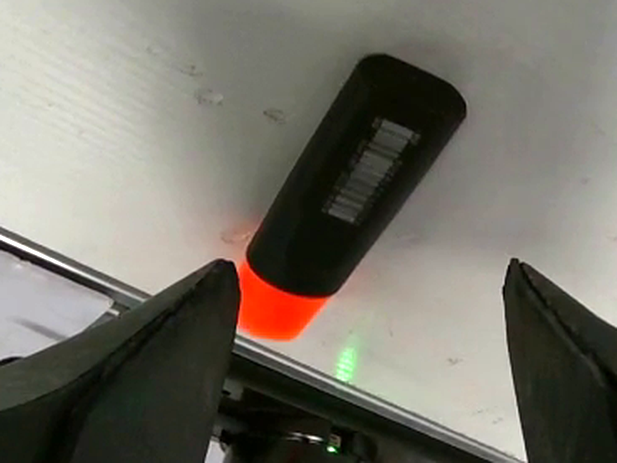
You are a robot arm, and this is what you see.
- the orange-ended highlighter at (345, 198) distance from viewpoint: 5.6 in.
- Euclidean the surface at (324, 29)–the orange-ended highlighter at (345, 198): 1.5 in.
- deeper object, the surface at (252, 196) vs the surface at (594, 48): The surface at (252, 196).
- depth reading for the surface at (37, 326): 10.6 in.
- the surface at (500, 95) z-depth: 5.0 in.
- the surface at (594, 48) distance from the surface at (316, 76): 2.2 in.
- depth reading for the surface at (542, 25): 4.4 in.
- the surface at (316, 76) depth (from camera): 5.3 in.
